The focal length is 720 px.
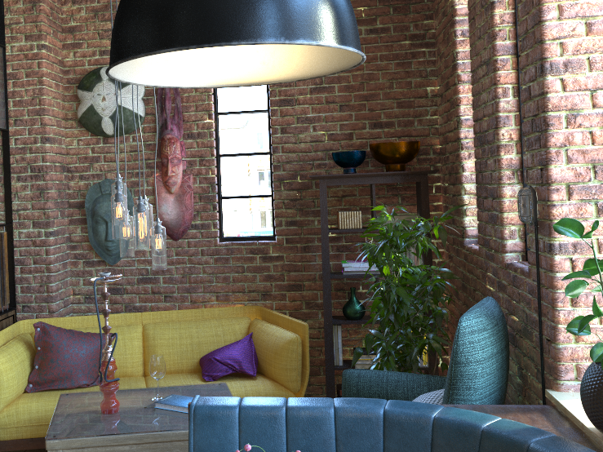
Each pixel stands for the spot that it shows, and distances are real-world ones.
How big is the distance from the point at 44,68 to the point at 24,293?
5.22 ft

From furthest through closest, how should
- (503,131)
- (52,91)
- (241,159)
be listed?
(241,159)
(52,91)
(503,131)

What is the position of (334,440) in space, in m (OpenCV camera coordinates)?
(0.11, 0.75, 2.62)

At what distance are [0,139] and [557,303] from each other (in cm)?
373

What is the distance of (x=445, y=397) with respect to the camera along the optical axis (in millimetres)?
2905

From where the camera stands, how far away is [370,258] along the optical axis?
4045 millimetres

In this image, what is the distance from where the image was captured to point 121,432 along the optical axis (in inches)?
130

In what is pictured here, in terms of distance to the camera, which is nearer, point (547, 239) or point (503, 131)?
point (547, 239)

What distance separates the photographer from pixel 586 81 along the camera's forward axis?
2761mm

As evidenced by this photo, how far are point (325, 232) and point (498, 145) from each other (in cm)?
156

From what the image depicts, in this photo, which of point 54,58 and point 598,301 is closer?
point 598,301

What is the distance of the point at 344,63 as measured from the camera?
5.15ft

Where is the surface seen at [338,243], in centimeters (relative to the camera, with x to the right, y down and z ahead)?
(25, 12, 516)

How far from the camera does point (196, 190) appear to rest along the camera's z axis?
5153mm

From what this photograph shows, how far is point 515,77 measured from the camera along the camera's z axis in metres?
3.48

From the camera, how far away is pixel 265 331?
4.78m

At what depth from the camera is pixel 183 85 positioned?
5.50 ft

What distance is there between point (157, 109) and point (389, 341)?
238 cm

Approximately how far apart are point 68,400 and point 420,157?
2.83 metres

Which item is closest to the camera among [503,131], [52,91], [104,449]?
[104,449]

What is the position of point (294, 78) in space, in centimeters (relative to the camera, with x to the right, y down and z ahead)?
(-2, -35, 169)

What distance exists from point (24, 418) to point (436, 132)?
3245mm
